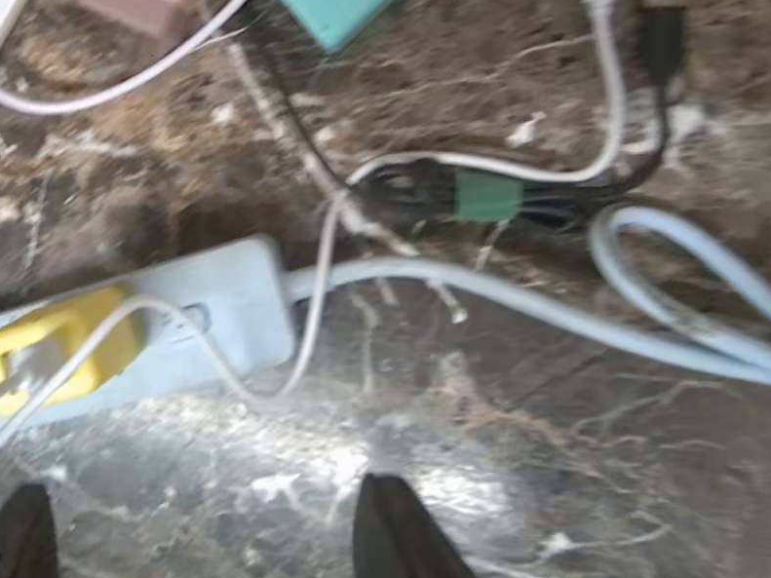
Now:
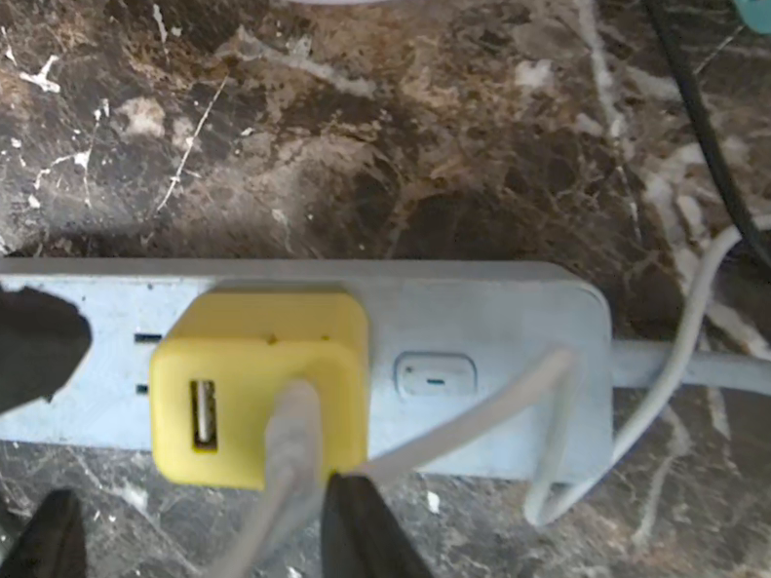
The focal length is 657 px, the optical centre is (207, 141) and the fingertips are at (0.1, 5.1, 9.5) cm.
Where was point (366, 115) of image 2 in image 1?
[136, 167]
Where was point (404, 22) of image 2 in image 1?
[143, 103]
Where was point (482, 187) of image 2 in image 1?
[214, 192]
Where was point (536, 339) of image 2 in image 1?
[233, 282]
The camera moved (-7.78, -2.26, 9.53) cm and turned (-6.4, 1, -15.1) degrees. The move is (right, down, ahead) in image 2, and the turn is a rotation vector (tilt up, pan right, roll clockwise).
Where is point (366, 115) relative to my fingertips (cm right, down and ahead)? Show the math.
Match in image 1: (136, 167)
Lens distortion: small
Corrected for the turn = (136, 167) rotated by (6.4, -1, 15.1) degrees = (130, 73)
Parallax in x = 130 - 366 = -236 px
Pixels from centre = 130 - 207 = -77 px
Depth = (focal length × move right - pixels from centre × move ahead) / parallax = (657 × (-7.78) - (-77) × 9.53) / (-236) = (-5111.46 - (-733.81)) / (-236) = -4377.65 / (-236) = 18.5 cm
Right of the camera = (x - centre x) × depth / focal length = (366 - 207) × 18.5 / 657 = 4.5 cm
Down from the camera = (y - centre y) × depth / focal length = (115 - 141) × 18.5 / 657 = -0.7 cm
Offset = (right, down, depth) - fingertips = (4.5, -0.7, 18.5) - (0.1, 5.1, 9.5) = (4.4, -5.8, 9.0) cm
Is that point where the fingertips would close? no
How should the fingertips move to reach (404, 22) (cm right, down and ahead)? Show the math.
Match in image 1: (143, 103)
Lens distortion: small
Corrected for the turn = (143, 103) rotated by (6.4, -1, 15.1) degrees = (153, 12)
Parallax in x = 153 - 404 = -251 px
Pixels from centre = 153 - 207 = -54 px
Depth = (focal length × move right - pixels from centre × move ahead) / parallax = (657 × (-7.78) - (-54) × 9.53) / (-251) = (-5111.46 - (-514.62)) / (-251) = -4596.84 / (-251) = 18.3 cm
Right of the camera ≈ 5.5 cm
Down from the camera ≈ -3.1 cm
Offset = (right, down, depth) - fingertips = (5.5, -3.1, 18.3) - (0.1, 5.1, 9.5) = (5.4, -8.2, 8.8) cm
Is that point where the fingertips would close? no
